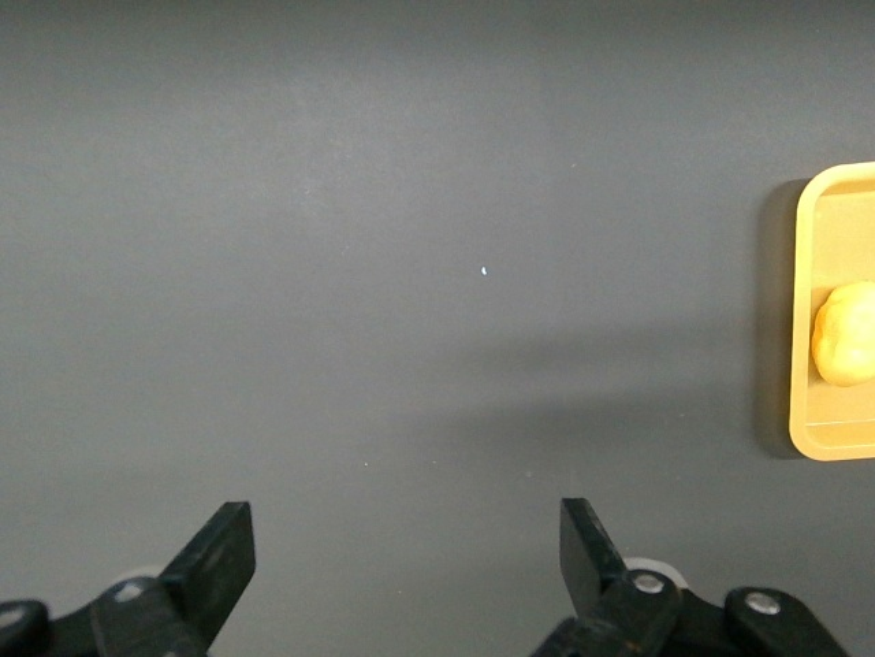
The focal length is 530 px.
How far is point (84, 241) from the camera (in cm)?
48.4
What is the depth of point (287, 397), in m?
0.510
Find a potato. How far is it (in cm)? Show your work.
Position in the image: (846, 336)
Edge pixels: (842, 286), (842, 386)
Span in the image = 386 - 286 = 100 px
Physical span ≈ 8.6 cm
Depth = focal length × physical span / span in the image = 530 × 8.6 / 100 = 45.6 cm
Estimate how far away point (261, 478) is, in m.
0.526
